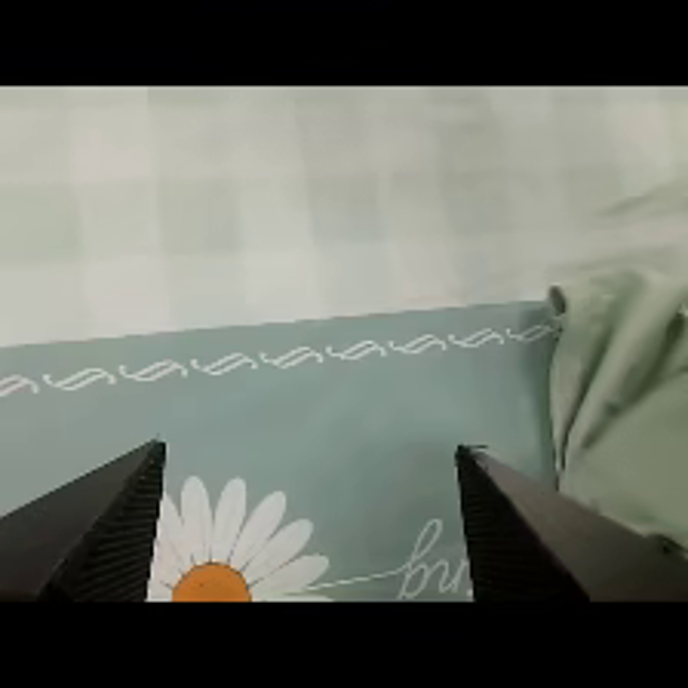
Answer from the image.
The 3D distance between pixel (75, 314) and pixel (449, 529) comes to 8 inches.
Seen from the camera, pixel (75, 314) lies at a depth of 14 inches.
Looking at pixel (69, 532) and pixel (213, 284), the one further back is pixel (213, 284).
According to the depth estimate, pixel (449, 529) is 15 inches from the camera.
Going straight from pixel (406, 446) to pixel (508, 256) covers 5 inches.
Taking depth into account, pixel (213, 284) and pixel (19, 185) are 4 inches apart.
